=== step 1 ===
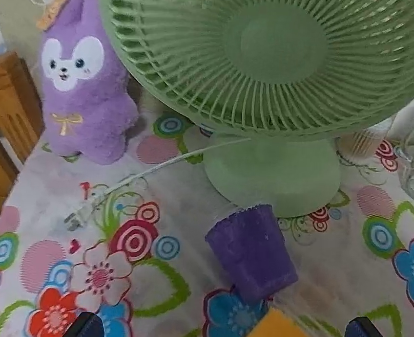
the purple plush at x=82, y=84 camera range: 318 mm
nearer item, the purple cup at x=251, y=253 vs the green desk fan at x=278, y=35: The green desk fan
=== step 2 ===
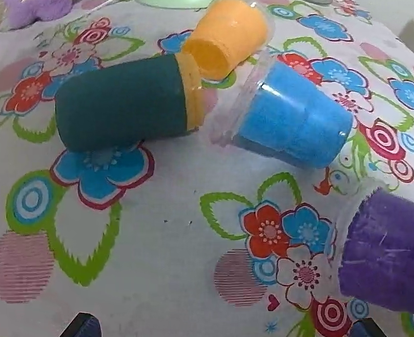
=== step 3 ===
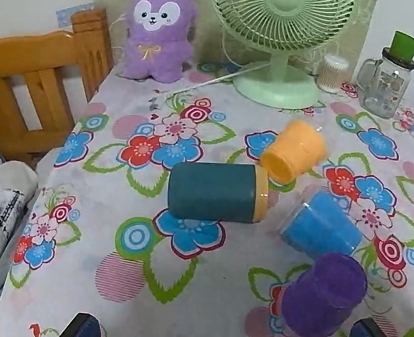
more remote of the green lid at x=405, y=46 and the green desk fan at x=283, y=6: The green lid
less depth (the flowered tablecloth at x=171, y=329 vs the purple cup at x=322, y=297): The purple cup
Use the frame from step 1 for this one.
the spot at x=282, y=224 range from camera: 324 mm
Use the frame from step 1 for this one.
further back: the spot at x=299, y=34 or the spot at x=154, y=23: The spot at x=154, y=23
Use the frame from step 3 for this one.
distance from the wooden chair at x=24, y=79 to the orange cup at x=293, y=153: 679 mm
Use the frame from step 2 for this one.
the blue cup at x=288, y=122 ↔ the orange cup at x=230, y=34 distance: 121 mm
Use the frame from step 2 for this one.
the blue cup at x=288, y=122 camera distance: 200 mm
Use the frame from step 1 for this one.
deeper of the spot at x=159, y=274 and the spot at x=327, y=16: The spot at x=159, y=274
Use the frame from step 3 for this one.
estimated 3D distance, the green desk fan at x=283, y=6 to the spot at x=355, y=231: 317 mm
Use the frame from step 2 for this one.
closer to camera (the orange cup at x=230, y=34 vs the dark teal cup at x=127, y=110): The dark teal cup
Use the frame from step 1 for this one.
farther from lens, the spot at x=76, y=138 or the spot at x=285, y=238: The spot at x=76, y=138
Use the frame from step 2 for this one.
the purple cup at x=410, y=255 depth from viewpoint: 113 mm
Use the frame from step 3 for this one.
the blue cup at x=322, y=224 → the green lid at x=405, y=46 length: 440 mm
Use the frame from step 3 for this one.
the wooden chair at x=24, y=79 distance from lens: 653 mm
